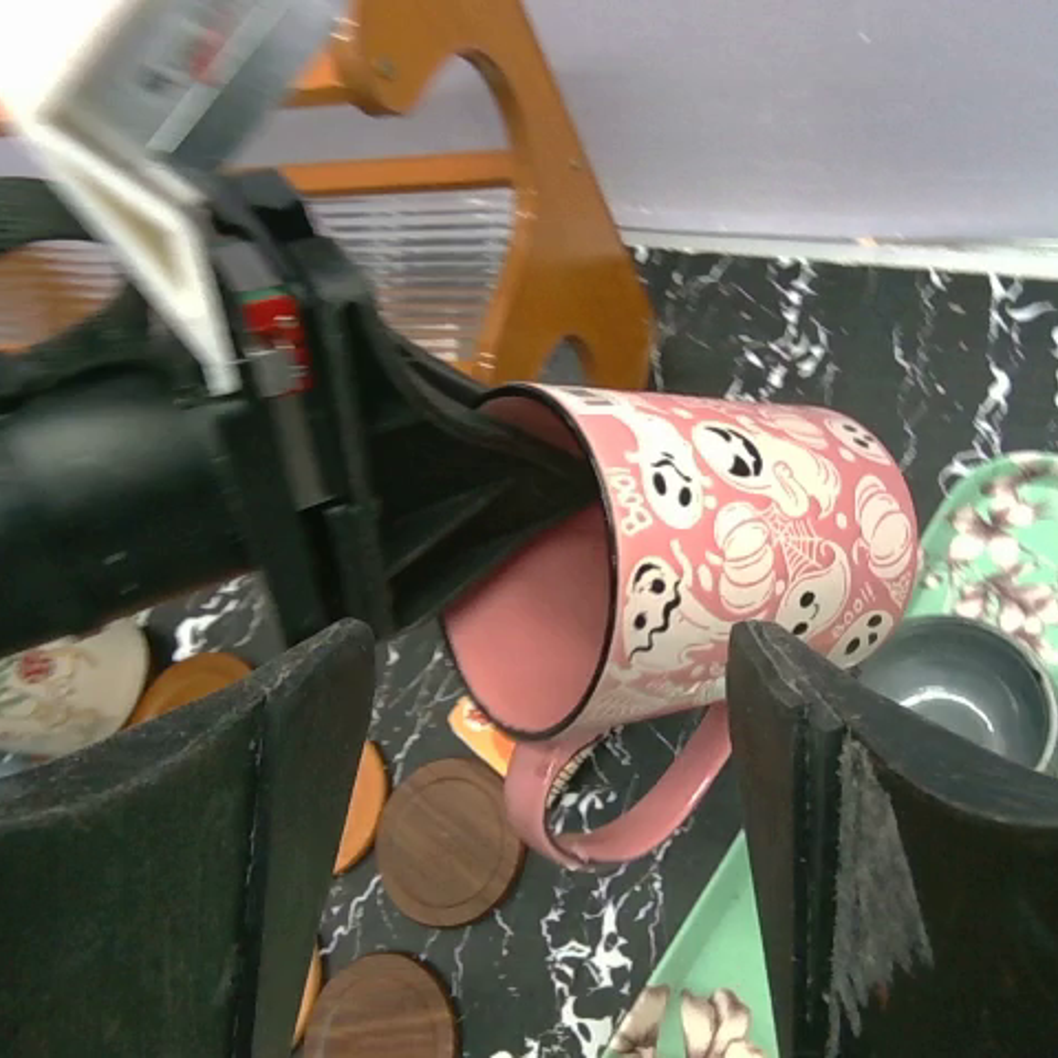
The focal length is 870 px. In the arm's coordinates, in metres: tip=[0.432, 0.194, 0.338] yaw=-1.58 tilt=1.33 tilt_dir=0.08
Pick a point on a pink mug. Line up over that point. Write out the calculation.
Pink mug: pixel (743, 512)
Where the gripper would land: (619, 690)
Gap right in the image: about 0.028 m
Gap up in the image: about 0.041 m
Image right, in the arm's axes = (cos(yaw), sin(yaw)) = (cos(-1.58), sin(-1.58)) = (-0.009, -1.000)
Image up, in the arm's axes = (-sin(yaw), cos(yaw)) = (1.000, -0.009)
Move = gap right * image right + gap up * image up = 0.028 * (-0.009, -1.000) + 0.041 * (1.000, -0.009) = (0.041, -0.028) m
New position = tip + move = (0.432, 0.194) + (0.041, -0.028) = (0.473, 0.166) m
Distance to move = sqrt(0.041^2 + (-0.028)^2) = 0.050 m
Lined up already (within 0.02 m)? 0.050 >= 0.02, so no
